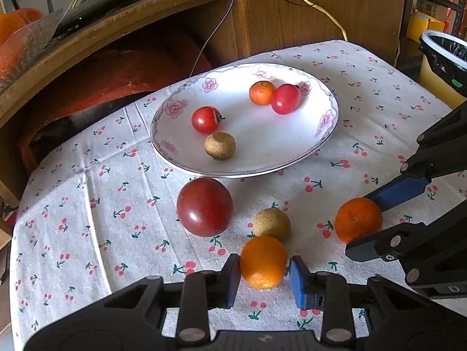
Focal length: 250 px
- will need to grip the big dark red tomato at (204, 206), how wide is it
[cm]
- 4.0 cm.
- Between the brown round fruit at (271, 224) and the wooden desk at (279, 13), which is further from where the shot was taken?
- The wooden desk.
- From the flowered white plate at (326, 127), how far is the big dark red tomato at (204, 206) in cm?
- 12.4 cm.
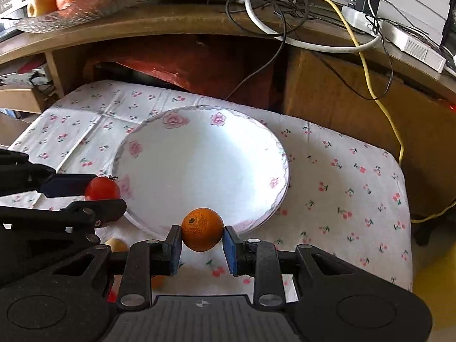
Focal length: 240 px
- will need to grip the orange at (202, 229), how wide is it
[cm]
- 2.8 cm.
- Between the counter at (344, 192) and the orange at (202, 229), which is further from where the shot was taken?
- The counter.
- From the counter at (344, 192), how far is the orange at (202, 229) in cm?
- 19.6 cm.
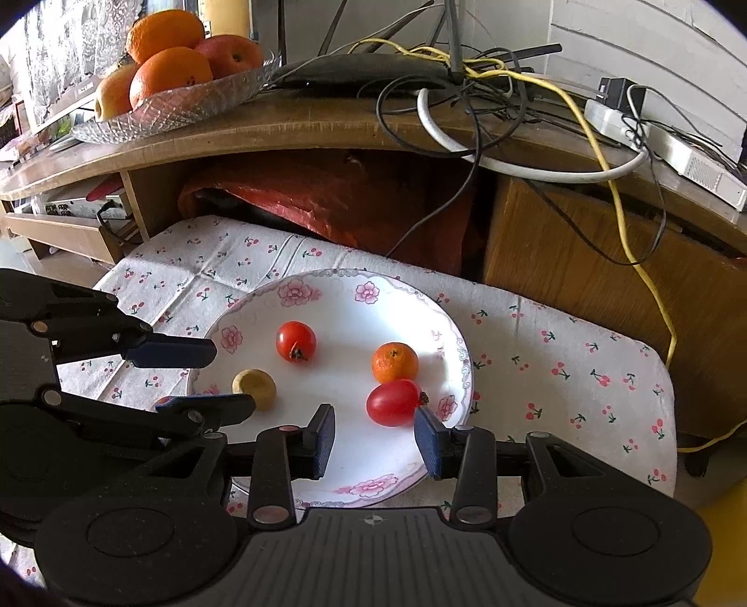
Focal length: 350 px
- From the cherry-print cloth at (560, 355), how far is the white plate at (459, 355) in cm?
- 9.5 cm.
